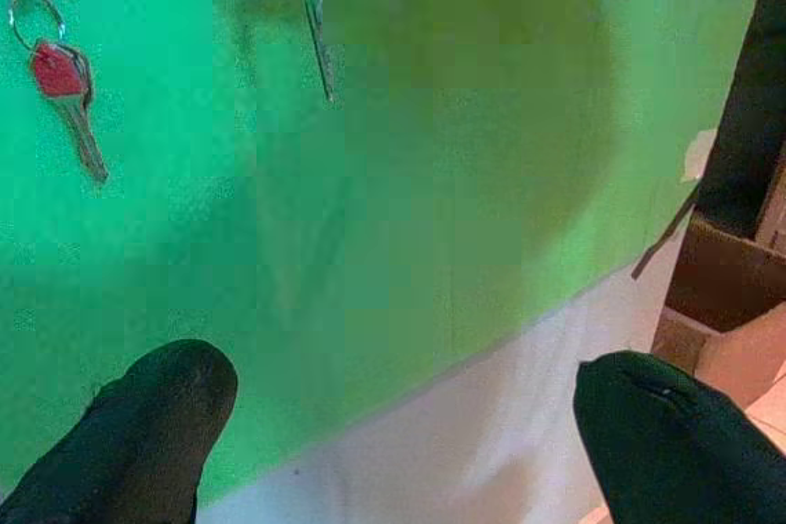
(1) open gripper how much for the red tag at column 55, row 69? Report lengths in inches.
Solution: 0.6
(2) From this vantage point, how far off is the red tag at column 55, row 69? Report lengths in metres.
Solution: 0.205
